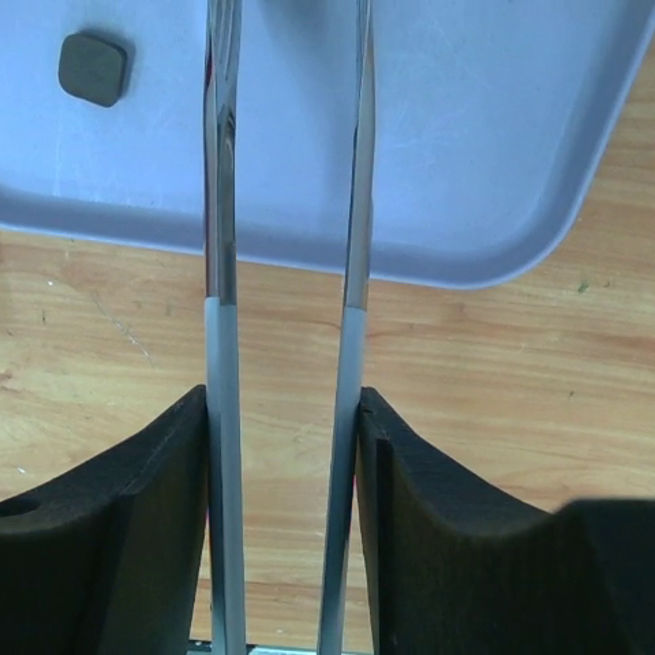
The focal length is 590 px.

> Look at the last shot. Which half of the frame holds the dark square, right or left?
left
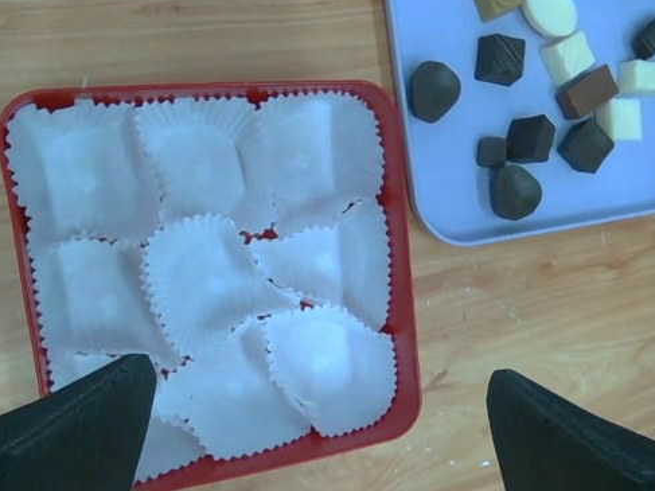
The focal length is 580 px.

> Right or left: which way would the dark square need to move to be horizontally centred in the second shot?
left
